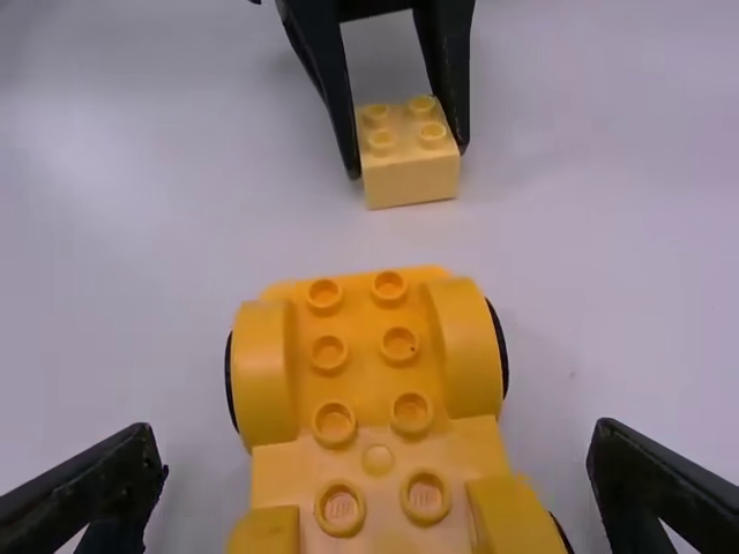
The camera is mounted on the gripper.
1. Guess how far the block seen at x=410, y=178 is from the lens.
It's roughly 5.9 inches from the lens.
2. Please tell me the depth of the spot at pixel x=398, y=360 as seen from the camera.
Estimated at 3.9 inches.
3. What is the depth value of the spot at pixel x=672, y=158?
The spot at pixel x=672, y=158 sits about 6.5 inches away.
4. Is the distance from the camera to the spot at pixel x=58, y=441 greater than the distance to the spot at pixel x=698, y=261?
No
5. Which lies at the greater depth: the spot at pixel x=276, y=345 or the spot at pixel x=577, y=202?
The spot at pixel x=577, y=202, by depth.
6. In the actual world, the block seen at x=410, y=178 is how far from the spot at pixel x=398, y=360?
About 2.8 inches.
